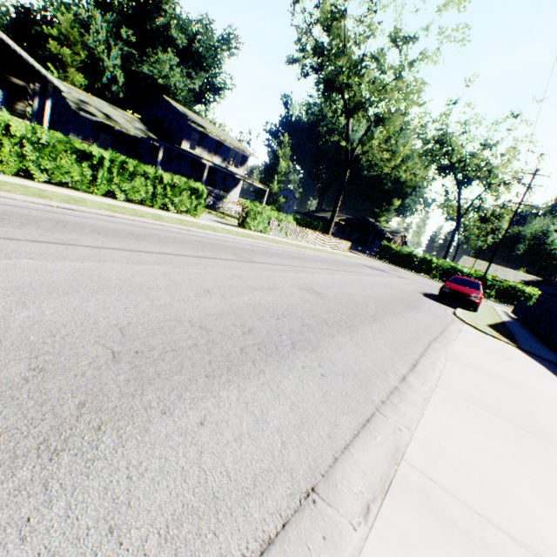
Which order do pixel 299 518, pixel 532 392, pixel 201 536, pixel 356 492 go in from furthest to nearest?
pixel 532 392
pixel 356 492
pixel 299 518
pixel 201 536

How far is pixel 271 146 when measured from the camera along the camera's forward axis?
3076 inches

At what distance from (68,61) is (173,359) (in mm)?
46140

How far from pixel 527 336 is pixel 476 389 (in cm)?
1112

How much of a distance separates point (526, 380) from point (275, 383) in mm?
5714

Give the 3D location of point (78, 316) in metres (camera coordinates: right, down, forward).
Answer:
(-2.01, 0.38, 2.80)

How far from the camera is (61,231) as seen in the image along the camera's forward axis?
17.6 ft

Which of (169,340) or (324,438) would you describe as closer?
(324,438)

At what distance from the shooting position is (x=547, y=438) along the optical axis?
342cm

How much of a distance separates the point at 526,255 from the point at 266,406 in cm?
9841

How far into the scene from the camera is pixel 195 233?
10484 mm

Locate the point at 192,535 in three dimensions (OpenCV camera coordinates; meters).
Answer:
(-0.41, 1.24, 1.34)

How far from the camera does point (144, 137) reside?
25.7 metres

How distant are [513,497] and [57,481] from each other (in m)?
3.24

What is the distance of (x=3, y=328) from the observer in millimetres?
2285

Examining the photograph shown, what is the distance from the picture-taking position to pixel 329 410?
8.59ft

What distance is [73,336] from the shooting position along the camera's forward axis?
2.48 metres

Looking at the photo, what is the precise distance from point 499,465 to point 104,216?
9.74m

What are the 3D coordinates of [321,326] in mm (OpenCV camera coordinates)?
(749, 840, 4844)

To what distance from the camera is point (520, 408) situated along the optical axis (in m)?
4.05

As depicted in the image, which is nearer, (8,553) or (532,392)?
(8,553)

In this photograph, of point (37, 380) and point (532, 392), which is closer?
point (37, 380)

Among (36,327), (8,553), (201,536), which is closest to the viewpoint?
(8,553)
